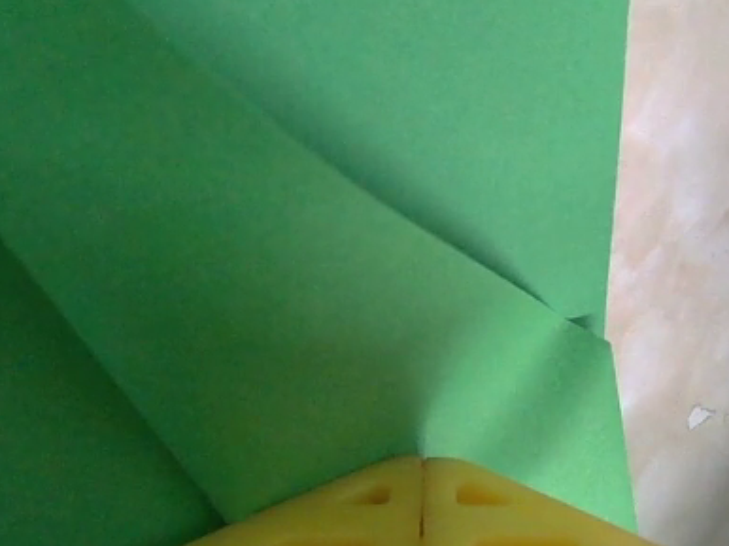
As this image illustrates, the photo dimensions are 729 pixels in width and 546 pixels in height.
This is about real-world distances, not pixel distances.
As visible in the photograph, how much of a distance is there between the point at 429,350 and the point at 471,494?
1.6cm

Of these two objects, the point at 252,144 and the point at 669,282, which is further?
the point at 669,282

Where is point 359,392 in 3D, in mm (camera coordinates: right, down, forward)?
(0, 12, 79)

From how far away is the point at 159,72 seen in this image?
5.6 centimetres

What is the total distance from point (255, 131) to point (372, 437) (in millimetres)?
38

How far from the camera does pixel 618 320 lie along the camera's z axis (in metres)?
0.115

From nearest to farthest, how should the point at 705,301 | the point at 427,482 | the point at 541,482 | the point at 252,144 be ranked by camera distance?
1. the point at 252,144
2. the point at 427,482
3. the point at 541,482
4. the point at 705,301

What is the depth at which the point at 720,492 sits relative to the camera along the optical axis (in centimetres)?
17.0

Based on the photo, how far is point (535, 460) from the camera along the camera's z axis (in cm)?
10.4

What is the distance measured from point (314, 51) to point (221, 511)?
0.044 metres

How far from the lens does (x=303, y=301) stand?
0.232 feet

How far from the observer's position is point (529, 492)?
82 millimetres

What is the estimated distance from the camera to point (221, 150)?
0.061m

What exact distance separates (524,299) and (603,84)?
2.8cm

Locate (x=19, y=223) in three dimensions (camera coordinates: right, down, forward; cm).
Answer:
(-2.5, -0.4, 5.4)

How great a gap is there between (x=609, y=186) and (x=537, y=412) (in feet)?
0.105

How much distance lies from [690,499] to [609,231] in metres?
0.089

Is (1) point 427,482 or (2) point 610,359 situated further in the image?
(2) point 610,359

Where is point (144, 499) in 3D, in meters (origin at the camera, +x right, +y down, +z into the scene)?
(-0.020, 0.020, 0.069)

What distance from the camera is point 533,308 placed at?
9.2 cm

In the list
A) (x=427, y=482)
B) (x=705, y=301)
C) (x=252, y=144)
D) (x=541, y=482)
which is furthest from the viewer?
(x=705, y=301)

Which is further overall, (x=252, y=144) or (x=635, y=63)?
(x=635, y=63)

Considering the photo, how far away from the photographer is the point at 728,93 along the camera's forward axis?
0.113 m
